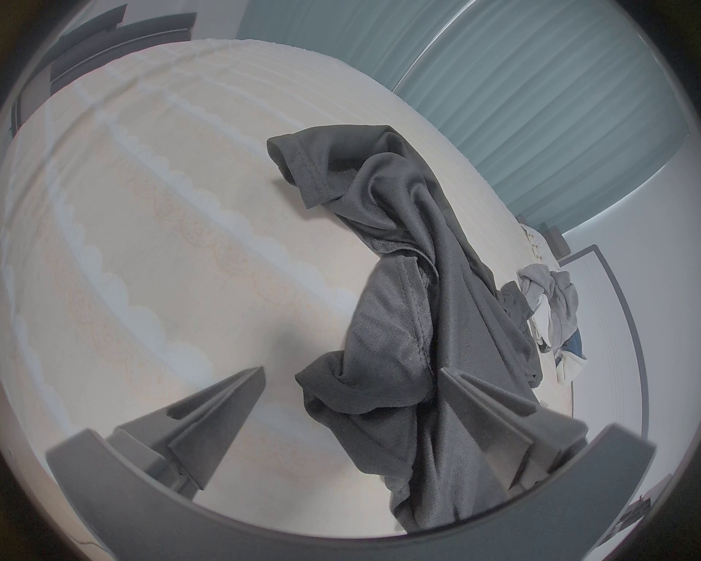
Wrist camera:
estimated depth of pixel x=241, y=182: 4.5in
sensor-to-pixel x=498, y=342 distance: 6.3in
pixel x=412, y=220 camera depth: 5.3in
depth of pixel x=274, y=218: 4.6in
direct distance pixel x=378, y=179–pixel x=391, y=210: 1.1in
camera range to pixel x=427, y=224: 6.0in
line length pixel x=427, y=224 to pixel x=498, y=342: 5.6in
